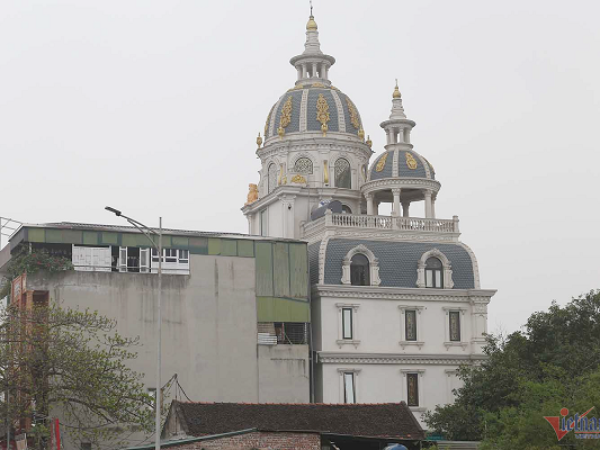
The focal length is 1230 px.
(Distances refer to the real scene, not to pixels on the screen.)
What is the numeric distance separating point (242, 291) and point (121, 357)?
31.2 feet

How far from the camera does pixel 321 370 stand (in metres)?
75.7

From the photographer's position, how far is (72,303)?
69.3 metres

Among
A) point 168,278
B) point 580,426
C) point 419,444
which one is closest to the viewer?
point 580,426

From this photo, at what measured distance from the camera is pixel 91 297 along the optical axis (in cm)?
6977

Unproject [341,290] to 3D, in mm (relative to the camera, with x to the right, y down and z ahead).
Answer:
(2591, 4097, 76797)

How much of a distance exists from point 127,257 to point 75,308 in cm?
460

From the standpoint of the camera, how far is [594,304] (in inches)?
3017

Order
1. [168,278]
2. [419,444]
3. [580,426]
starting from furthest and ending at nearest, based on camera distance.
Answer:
1. [168,278]
2. [419,444]
3. [580,426]

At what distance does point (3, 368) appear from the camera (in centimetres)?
6179

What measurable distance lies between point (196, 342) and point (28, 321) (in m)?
13.0

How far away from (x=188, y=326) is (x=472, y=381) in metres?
17.2

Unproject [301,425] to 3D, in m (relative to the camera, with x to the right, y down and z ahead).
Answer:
(0.05, 9.80, 60.22)

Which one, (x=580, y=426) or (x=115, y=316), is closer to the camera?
(x=580, y=426)

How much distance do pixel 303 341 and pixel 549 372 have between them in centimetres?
1537

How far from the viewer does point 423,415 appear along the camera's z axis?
76.6m

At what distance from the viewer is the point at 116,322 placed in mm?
69885

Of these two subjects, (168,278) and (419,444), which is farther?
(168,278)

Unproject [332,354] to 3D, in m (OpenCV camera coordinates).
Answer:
(2.00, 7.98, 75.74)

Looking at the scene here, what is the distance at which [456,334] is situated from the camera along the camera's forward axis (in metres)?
79.8

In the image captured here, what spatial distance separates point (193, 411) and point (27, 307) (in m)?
14.8

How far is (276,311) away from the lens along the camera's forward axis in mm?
74449

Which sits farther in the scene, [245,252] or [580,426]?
[245,252]
